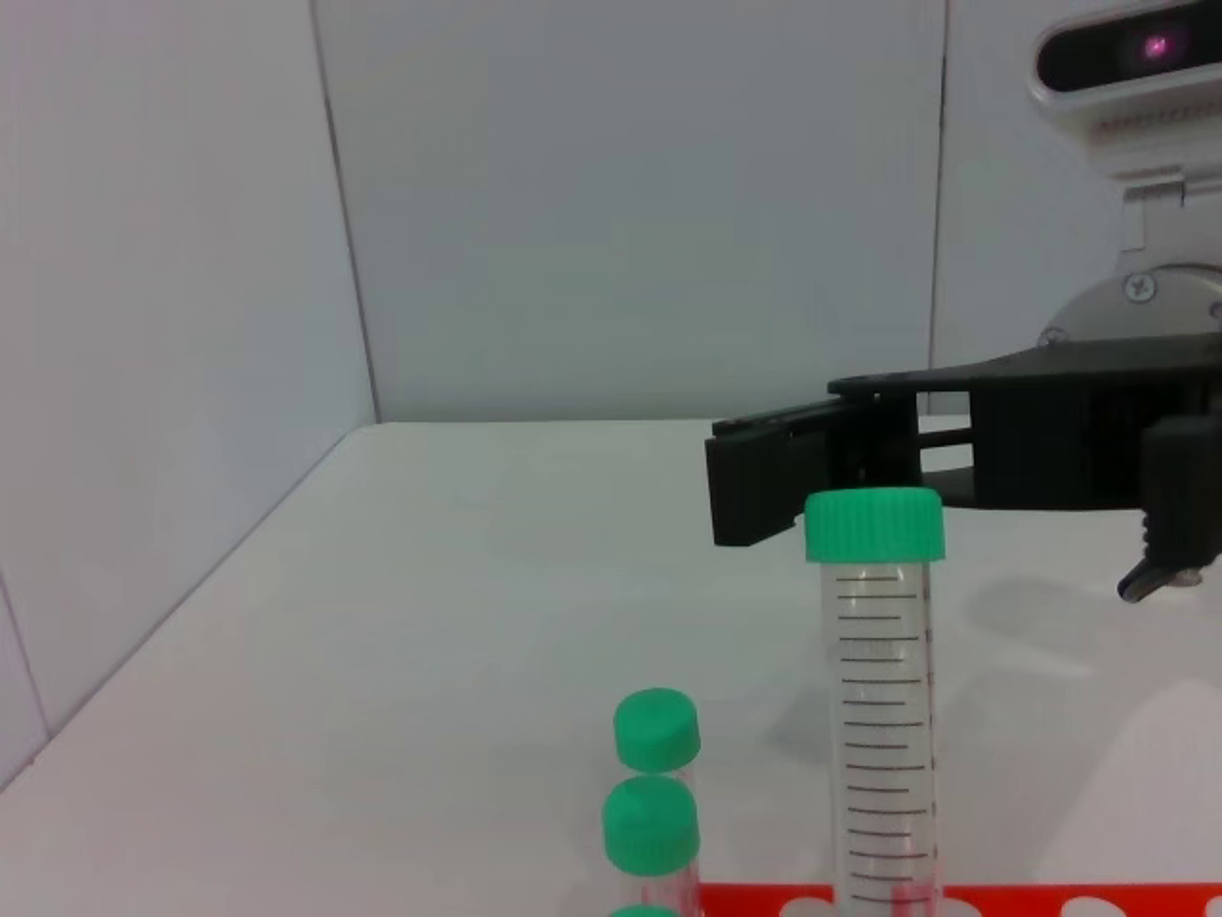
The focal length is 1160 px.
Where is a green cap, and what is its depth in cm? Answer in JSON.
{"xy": [652, 831], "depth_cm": 25.0}
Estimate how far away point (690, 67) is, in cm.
72.9
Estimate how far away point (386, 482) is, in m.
0.73
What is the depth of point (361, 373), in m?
0.83
